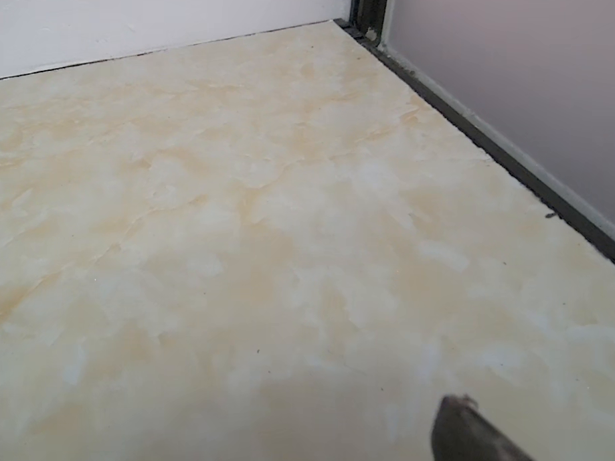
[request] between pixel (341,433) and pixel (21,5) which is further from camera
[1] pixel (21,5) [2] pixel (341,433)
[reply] 1
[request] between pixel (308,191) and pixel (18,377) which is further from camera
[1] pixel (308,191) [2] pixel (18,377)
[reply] 1
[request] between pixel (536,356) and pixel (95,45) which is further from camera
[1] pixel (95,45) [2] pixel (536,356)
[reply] 1
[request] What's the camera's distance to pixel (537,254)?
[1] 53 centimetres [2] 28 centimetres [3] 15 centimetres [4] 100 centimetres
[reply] 2
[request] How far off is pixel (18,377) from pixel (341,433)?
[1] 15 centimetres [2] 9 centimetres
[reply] 1
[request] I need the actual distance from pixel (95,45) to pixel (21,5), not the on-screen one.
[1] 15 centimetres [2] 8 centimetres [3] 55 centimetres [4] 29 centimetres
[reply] 2
